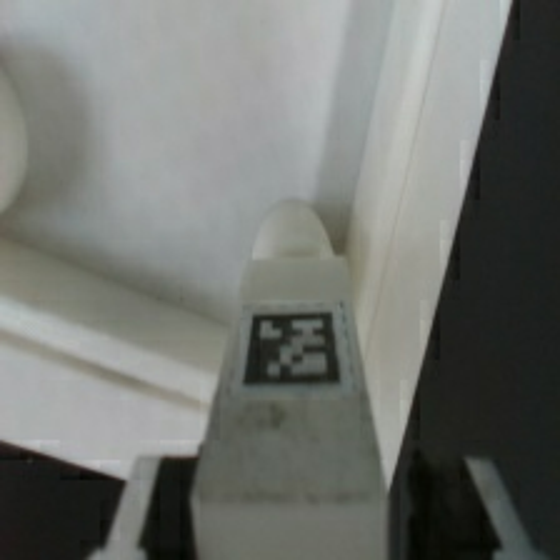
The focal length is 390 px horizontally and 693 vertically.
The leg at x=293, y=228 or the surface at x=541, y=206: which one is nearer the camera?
the leg at x=293, y=228

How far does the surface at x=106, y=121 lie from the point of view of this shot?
0.139 m

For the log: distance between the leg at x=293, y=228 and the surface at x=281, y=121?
0.026 m

